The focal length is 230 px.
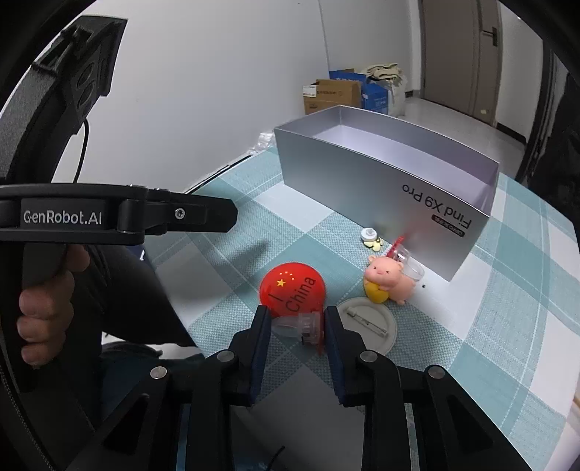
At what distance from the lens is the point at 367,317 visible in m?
0.122

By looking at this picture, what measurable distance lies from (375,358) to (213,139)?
102.2cm

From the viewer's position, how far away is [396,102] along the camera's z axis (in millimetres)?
1199

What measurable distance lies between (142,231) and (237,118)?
1022 mm

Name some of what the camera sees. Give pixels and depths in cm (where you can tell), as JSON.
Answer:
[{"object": "small clear clip", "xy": [305, 323]}, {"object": "white badge", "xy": [370, 322], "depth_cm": 11.9}, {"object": "grey box", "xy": [384, 181], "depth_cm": 13.2}, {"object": "red badge", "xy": [292, 288], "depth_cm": 13.8}]

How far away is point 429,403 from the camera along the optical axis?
0.152 feet

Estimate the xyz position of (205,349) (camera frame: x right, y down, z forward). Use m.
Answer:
(-0.054, 0.071, 0.123)

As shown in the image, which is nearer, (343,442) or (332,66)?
(343,442)

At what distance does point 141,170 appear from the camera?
2.429ft

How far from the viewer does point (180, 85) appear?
2.169 ft

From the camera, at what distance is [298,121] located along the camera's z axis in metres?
0.202

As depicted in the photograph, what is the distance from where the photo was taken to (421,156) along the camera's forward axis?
0.606 feet

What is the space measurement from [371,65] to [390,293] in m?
1.603

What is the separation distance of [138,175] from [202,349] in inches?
34.80

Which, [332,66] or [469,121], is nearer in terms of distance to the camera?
[332,66]

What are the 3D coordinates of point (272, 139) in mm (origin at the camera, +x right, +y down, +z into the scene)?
(-81, -441, 977)

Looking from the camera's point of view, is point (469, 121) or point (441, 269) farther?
point (469, 121)

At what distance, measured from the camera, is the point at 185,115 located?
2.466ft
